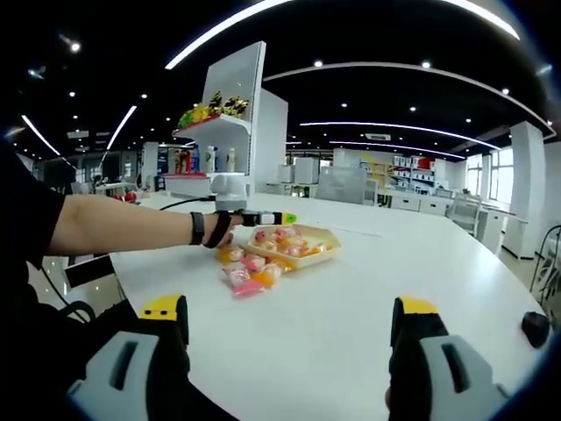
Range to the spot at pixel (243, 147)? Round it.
1.25 meters.
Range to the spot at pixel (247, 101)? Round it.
1.18 meters.
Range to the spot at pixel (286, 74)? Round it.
2.57 meters.
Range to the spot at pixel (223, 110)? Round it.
1.02 meters.
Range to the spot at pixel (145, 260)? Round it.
0.30 meters.
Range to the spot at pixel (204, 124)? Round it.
1.06 meters.
